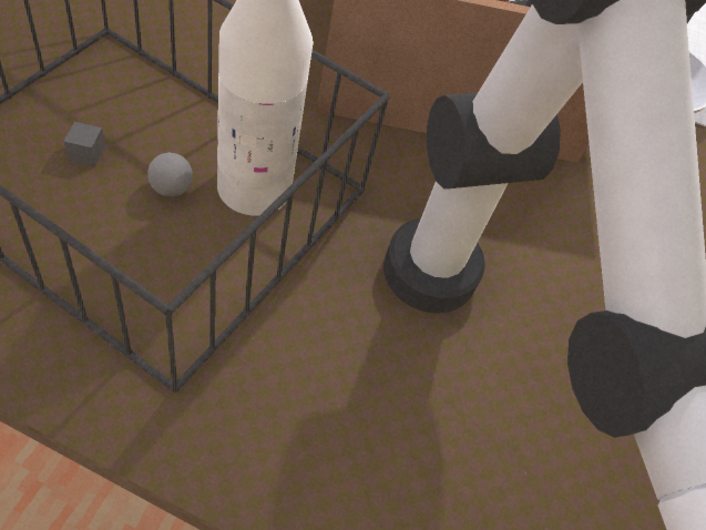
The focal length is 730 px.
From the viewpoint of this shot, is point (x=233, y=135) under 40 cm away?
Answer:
No.
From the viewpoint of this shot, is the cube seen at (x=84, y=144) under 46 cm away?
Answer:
No.
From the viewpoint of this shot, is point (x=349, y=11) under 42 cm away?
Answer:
No.
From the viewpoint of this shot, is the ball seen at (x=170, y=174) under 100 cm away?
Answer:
Yes.
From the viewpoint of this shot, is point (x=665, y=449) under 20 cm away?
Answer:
No.
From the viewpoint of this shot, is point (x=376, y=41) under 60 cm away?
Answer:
No.
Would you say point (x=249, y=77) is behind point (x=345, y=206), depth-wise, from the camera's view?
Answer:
No.
